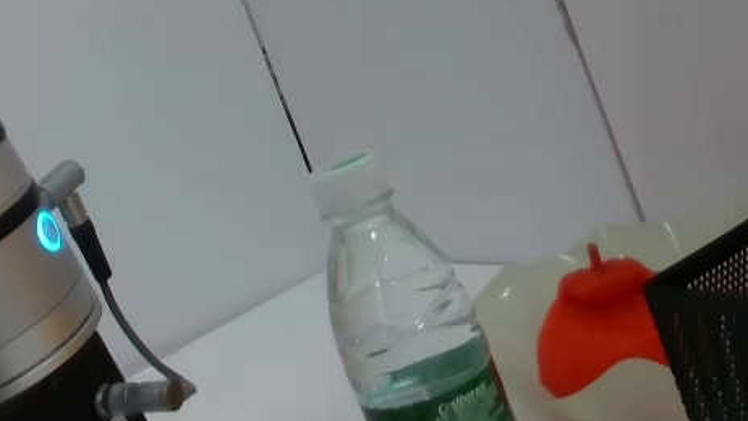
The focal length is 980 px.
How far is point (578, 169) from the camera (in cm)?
68.5
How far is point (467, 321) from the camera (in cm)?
39.8
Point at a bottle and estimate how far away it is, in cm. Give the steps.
Location: (408, 334)
Endpoints: (340, 357), (471, 307)
Apparent span = sqrt((471 - 340)^2 + (357 - 307)^2) = 140 px
Real span ≈ 5.8 cm
Distance = focal length * real span / apparent span = 980 * 5.8 / 140 = 40.6 cm
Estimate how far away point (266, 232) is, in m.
0.977
